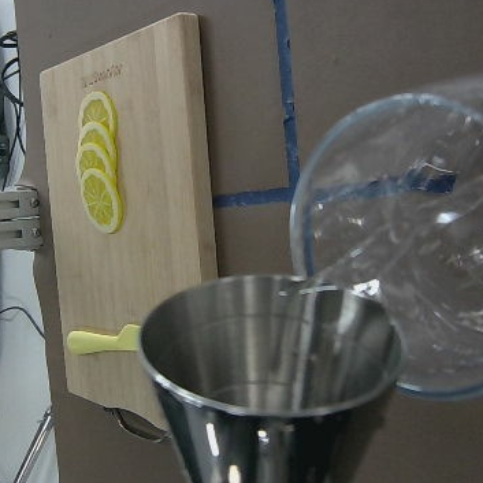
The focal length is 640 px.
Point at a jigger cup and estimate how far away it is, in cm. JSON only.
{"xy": [267, 428], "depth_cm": 14.7}
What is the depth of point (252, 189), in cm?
44.8
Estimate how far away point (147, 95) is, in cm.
50.8
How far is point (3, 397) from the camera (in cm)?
111.9
